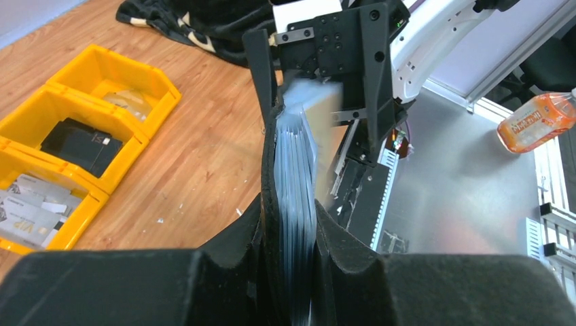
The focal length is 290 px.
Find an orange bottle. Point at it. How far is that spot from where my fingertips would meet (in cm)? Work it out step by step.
Where the fingertips would meet: pixel (291, 202), depth ≈ 14.9 cm
Orange bottle: pixel (536, 121), depth ≈ 70.4 cm
Forward = object depth - fingertip depth = 70.4 - 14.9 = 55.5 cm
Right of the fingertips ≈ 59.3 cm
Down from the fingertips ≈ -12.7 cm
Distance = √(forward² + right² + down²) = √(55.5² + 59.3² + (-12.7)²) = 82.2 cm
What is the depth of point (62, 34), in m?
0.640
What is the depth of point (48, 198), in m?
0.463
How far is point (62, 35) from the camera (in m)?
0.638
